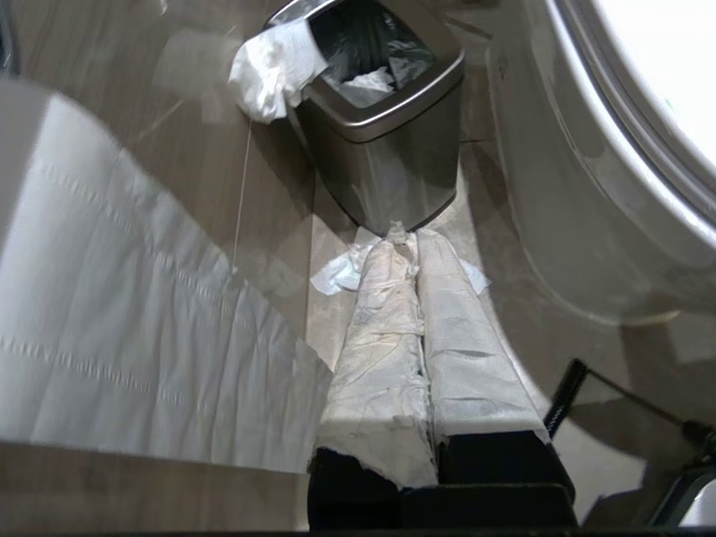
* **the surface at [504, 218] depth:** 31 in
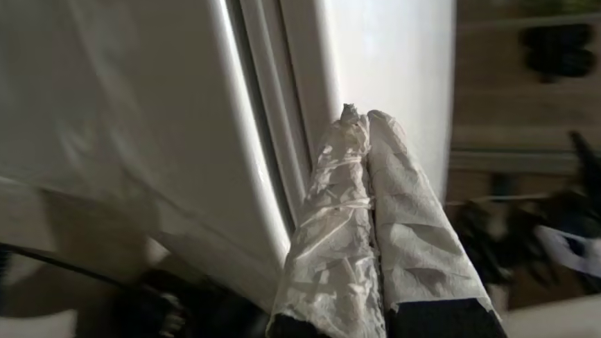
* **the surface at [276, 94] depth:** 8 in
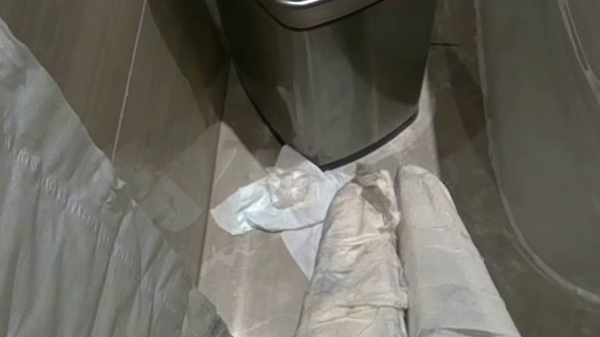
* **the surface at [469, 172] depth:** 31 in
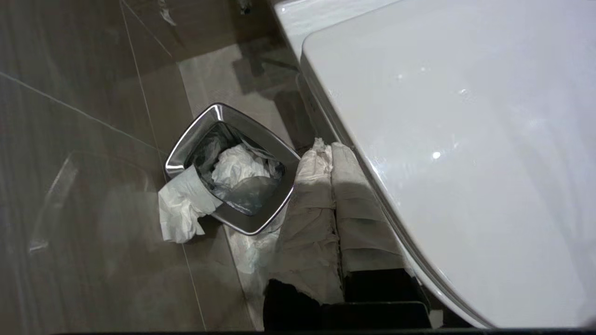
* **the surface at [584, 216] depth:** 14 in
